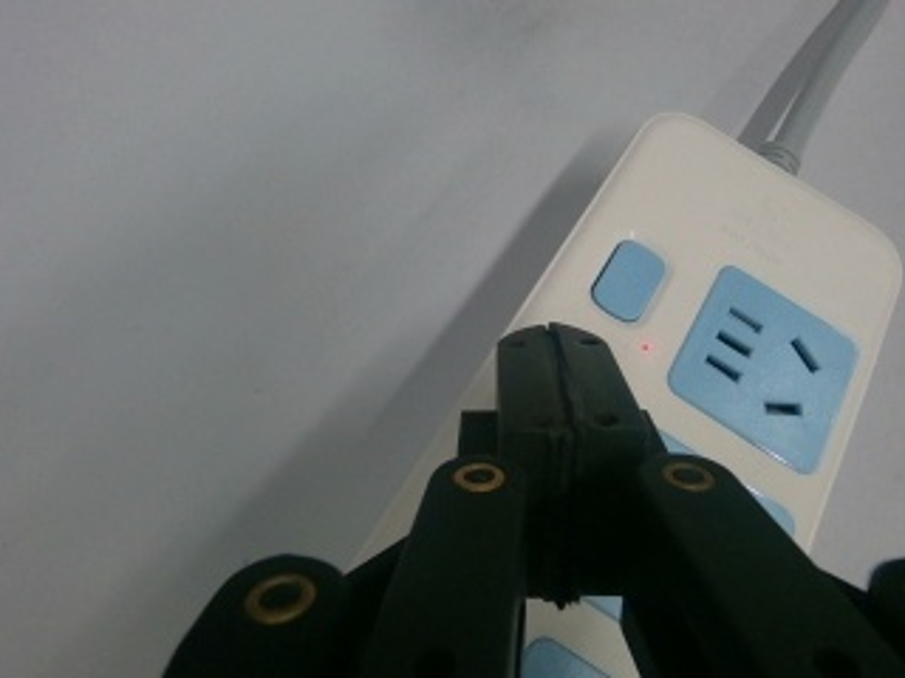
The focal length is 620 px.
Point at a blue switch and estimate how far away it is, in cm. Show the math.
Position in the image: (626, 278)
Edge pixels: (603, 265), (651, 296)
Span in the image = √((651 - 603)² + (296 - 265)²) = 57 px
Physical span ≈ 1.2 cm
Depth = focal length × physical span / span in the image = 620 × 1.2 / 57 = 13.1 cm
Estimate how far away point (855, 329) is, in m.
0.133
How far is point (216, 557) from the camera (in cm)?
12.3
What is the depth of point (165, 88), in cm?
15.8
